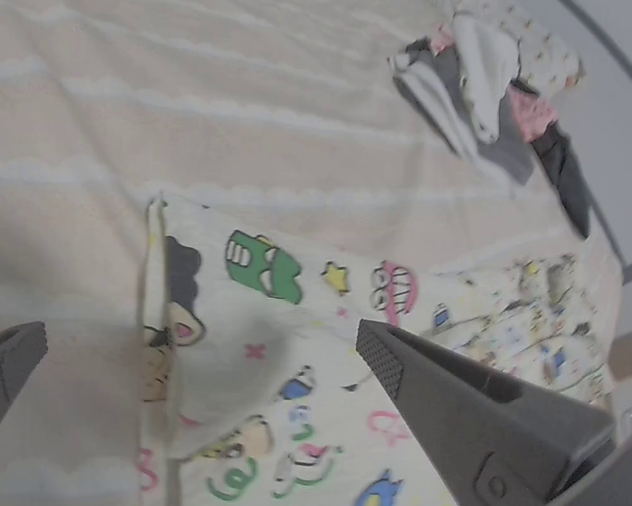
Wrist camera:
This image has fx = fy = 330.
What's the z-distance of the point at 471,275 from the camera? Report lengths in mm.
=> Approximately 339 mm.
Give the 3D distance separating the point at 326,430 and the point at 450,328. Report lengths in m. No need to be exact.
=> Approximately 0.15 m.
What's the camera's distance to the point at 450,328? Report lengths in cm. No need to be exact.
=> Somewhere near 27 cm.
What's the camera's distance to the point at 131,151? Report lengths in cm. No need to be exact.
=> Looks like 17 cm.
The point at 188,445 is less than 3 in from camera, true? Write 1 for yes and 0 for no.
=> 0
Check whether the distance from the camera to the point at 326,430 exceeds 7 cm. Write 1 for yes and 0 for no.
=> 1
